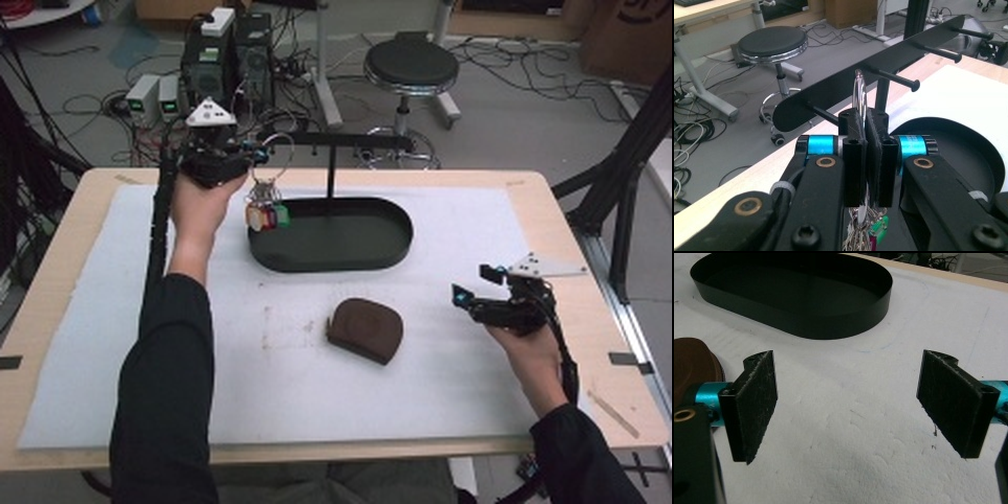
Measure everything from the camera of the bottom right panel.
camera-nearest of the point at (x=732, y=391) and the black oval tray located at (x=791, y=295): the point at (x=732, y=391)
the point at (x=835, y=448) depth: 161 millimeters
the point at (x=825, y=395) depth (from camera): 192 millimeters
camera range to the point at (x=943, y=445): 162 millimeters
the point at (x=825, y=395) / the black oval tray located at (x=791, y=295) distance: 184 millimeters
